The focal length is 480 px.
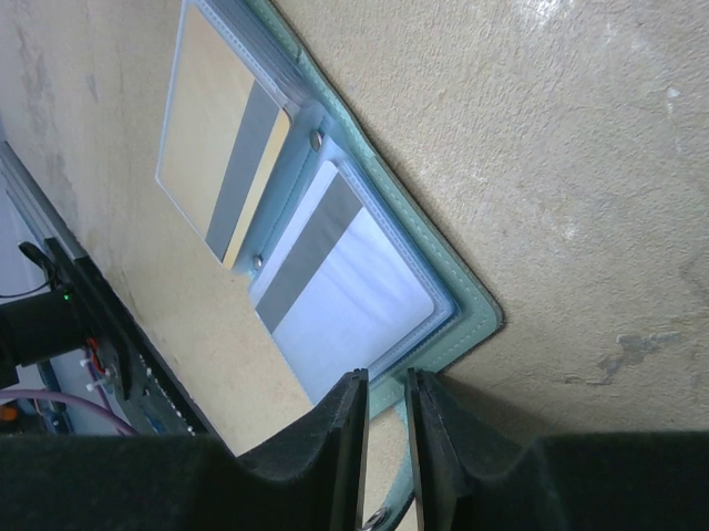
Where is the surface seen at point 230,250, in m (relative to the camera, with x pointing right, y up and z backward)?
(-0.048, 0.006, -0.193)

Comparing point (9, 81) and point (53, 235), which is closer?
point (9, 81)

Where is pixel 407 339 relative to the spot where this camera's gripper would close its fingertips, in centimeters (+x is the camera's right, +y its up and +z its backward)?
(0.5, 1.6, 0.6)

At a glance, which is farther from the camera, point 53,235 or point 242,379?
point 53,235

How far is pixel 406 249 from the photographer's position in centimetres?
12.9

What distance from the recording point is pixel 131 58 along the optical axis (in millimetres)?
255

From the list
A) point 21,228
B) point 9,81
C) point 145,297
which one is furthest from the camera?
point 21,228

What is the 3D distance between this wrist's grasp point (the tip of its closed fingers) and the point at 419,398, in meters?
0.017

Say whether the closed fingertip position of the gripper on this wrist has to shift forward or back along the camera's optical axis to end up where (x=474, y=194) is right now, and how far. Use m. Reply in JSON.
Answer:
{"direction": "back", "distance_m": 0.027}

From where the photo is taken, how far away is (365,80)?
0.446 feet

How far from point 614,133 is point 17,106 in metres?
0.587

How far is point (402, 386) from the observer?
0.151 metres

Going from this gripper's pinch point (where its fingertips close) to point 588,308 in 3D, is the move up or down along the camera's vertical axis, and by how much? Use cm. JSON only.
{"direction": "up", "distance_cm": 2.8}

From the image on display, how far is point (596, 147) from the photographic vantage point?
0.305 feet

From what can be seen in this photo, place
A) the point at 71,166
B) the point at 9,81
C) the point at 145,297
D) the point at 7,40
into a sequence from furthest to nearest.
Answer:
the point at 9,81, the point at 7,40, the point at 71,166, the point at 145,297

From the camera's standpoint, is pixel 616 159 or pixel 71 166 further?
pixel 71 166

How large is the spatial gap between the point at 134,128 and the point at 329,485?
25.6cm

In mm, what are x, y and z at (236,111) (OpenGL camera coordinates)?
(-37, 49, -158)

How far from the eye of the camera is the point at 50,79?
383mm

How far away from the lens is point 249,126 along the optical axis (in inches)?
6.08

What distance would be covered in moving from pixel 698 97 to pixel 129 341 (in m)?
0.434

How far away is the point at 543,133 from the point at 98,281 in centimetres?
45.8

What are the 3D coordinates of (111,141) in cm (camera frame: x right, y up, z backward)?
(-15.3, 7.9, -31.8)

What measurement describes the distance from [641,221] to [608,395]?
42 mm

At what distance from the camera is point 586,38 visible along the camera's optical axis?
0.291ft

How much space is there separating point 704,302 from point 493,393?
62 mm

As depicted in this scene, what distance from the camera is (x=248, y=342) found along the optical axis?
0.815ft
